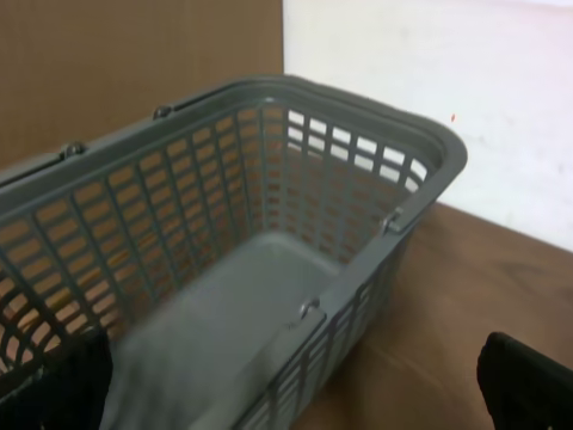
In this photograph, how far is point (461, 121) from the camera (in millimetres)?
635

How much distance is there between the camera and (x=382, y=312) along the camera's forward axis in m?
0.547

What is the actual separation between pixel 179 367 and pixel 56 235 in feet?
0.673

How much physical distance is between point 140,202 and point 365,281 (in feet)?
0.948

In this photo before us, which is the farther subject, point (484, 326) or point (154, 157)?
point (484, 326)

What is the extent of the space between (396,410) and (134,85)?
0.534m

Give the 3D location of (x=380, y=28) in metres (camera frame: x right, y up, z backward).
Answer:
(0.156, 0.310, -0.639)

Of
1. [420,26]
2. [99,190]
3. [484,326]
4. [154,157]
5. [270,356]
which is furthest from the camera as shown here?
[420,26]

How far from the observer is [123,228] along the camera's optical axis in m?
0.425

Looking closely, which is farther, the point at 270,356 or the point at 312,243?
the point at 312,243

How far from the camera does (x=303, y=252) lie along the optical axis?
1.909ft

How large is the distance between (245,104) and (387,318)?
13.61 inches

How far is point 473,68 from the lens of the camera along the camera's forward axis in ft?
1.918

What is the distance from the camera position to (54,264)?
37.7 centimetres

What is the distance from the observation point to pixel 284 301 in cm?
52.3

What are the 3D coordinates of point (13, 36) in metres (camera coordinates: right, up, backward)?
(-0.284, 0.186, -0.405)

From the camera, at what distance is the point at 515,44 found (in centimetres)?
53.6

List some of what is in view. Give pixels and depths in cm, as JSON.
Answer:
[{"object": "grey basket", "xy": [432, 142], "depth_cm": 37.8}]
